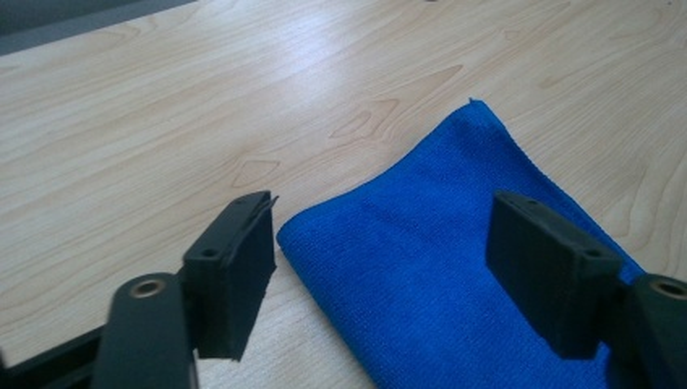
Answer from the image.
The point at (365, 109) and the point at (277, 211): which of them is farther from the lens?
the point at (365, 109)
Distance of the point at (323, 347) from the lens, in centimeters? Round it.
16 centimeters
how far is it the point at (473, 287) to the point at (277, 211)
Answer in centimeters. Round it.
11 centimeters
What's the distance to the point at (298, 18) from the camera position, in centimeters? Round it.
30 centimeters
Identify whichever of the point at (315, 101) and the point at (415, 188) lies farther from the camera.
the point at (315, 101)
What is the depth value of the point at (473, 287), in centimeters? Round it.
18 centimeters
